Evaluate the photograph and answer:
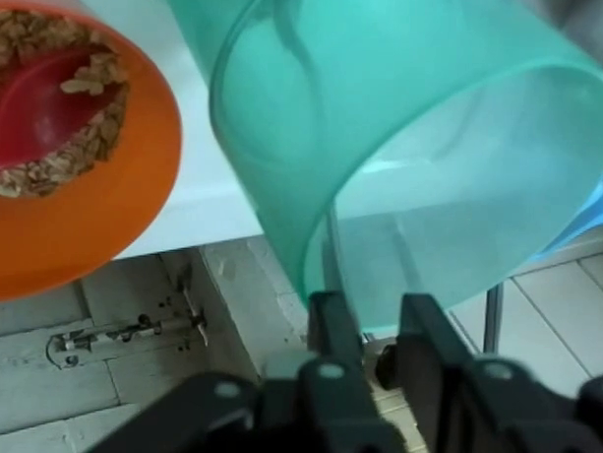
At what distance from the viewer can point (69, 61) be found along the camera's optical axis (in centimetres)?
23.5

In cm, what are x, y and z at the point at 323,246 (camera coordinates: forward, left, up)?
(16.0, -0.5, -0.5)

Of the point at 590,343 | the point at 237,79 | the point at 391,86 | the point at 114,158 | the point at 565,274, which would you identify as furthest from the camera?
the point at 565,274

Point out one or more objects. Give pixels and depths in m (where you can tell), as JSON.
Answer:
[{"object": "translucent teal plastic tumbler", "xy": [392, 88], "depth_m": 0.147}, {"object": "slim greyish spoon", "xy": [332, 244]}]

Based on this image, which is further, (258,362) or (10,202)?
(258,362)

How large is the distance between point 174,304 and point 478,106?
1.400ft

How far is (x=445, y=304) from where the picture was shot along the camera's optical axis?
19.8 cm

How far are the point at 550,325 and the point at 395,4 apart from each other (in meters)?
0.562

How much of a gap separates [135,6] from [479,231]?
14.2 centimetres

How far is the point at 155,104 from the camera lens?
0.798ft

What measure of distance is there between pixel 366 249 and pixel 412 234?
1.5 cm

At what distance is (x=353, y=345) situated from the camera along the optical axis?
140 mm

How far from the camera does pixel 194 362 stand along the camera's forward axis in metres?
0.559

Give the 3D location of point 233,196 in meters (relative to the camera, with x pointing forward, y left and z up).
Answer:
(0.344, 0.033, 0.014)

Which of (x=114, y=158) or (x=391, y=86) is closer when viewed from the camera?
(x=391, y=86)

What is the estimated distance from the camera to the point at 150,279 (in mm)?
603

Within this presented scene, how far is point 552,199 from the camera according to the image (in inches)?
7.67

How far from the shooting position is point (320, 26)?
0.544ft
